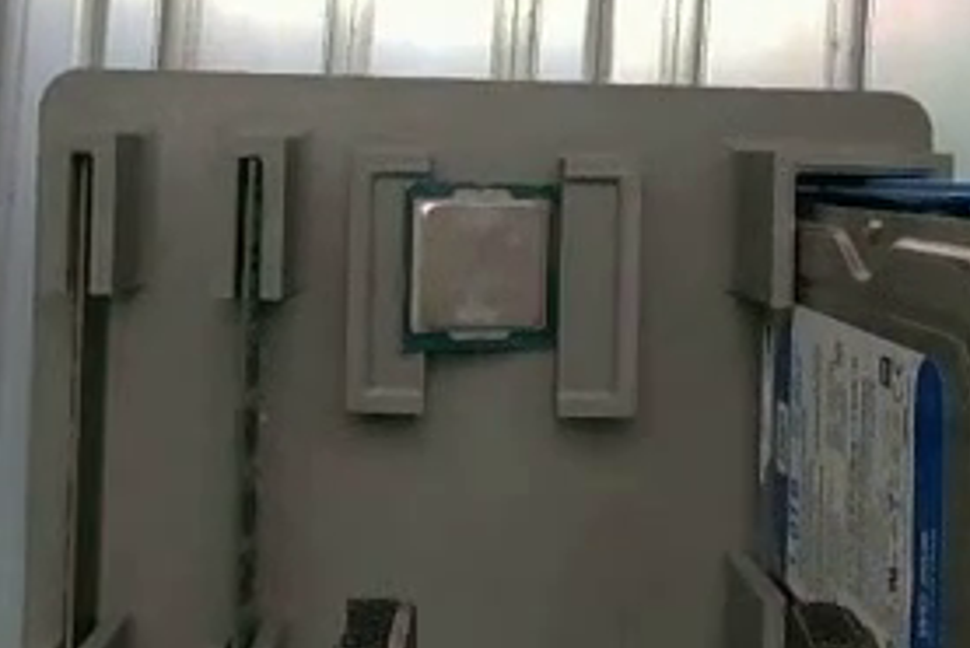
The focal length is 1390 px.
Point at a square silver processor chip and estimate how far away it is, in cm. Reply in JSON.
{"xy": [477, 239], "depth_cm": 31.2}
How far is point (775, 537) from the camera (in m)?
0.302
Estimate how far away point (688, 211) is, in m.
0.322
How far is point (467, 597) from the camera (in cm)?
31.7
